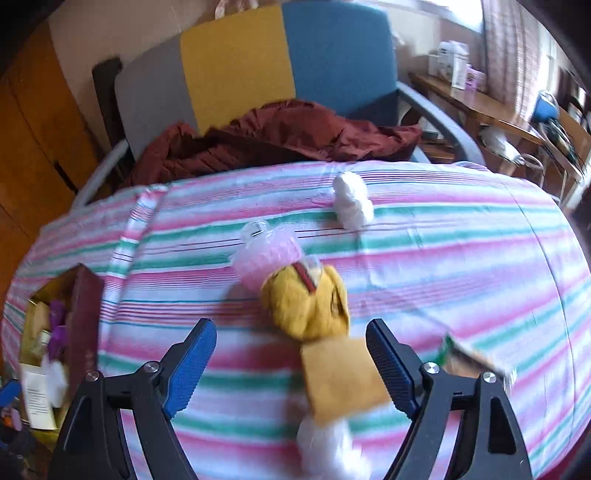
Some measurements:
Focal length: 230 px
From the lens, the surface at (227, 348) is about 198 millimetres away.
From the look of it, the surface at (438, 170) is 297 millimetres from the camera.
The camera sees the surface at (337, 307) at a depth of 183 millimetres.
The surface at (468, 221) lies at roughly 237 millimetres from the camera.
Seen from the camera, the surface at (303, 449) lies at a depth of 121 millimetres.
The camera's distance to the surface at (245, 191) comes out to 314 millimetres.
